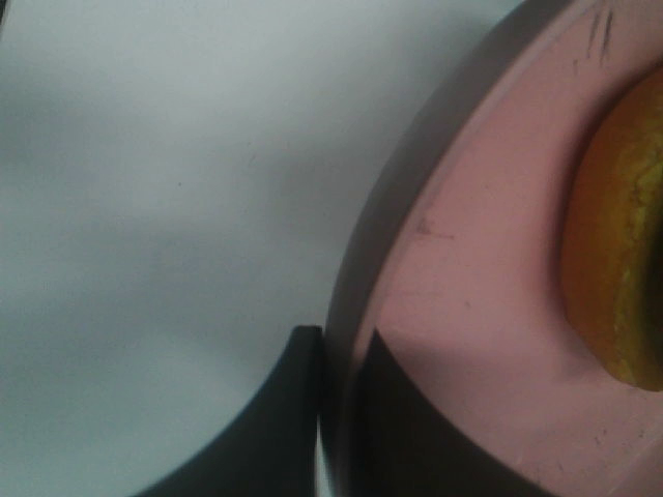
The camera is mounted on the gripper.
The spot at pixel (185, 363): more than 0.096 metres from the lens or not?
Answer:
Yes
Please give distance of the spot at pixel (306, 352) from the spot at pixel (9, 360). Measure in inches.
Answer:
Around 5.9 inches
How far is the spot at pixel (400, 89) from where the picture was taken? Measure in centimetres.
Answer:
Around 22.0 centimetres
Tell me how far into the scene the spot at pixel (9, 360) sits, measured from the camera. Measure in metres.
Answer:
Around 0.194 metres
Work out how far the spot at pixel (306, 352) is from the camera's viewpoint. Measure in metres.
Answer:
Around 0.100 metres
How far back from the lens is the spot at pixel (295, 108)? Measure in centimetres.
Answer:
Around 20.7 centimetres
